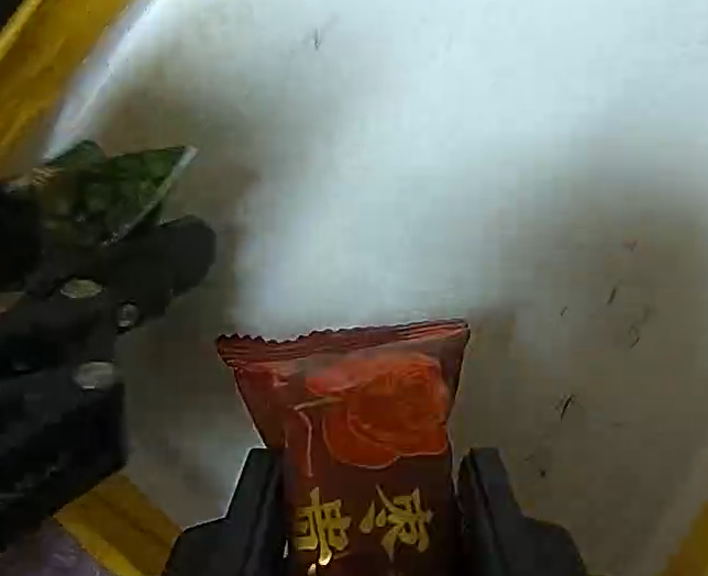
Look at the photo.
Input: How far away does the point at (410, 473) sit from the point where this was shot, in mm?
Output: about 103 mm
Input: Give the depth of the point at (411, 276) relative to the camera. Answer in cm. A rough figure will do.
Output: about 17 cm
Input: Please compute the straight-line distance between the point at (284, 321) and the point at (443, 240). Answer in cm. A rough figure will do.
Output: about 5 cm
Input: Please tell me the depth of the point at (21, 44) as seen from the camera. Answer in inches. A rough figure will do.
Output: about 8 in
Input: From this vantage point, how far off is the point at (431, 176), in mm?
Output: about 177 mm
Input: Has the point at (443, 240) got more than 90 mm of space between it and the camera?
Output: yes
